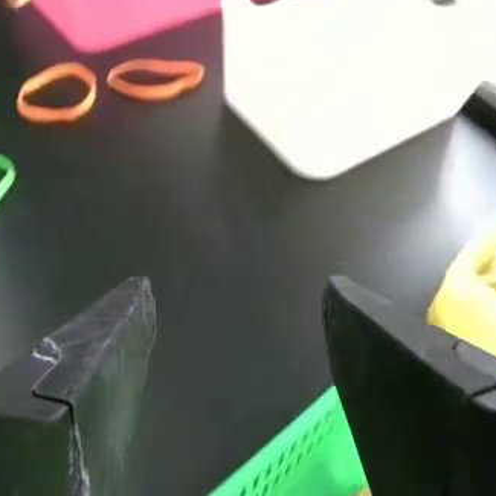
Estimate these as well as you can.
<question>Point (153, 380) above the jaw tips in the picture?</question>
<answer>no</answer>
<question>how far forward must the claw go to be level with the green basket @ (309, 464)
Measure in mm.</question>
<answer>84</answer>
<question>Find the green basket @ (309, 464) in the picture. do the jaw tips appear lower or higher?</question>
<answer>higher</answer>
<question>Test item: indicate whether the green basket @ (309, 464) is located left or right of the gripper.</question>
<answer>right</answer>
